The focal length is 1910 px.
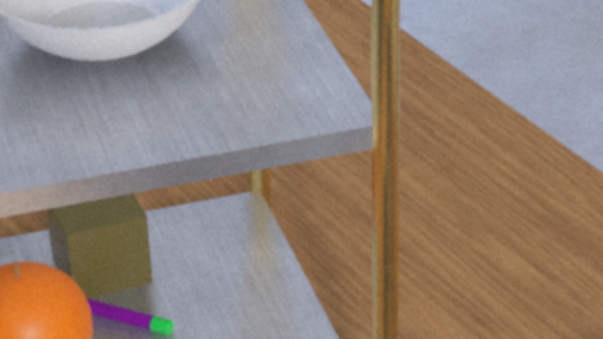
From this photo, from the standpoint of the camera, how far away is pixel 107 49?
105.6 centimetres

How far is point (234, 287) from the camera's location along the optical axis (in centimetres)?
125.9

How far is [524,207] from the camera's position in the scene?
53.41 inches

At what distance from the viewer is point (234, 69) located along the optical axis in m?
1.07

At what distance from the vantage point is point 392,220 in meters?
1.05

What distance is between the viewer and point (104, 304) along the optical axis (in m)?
1.23
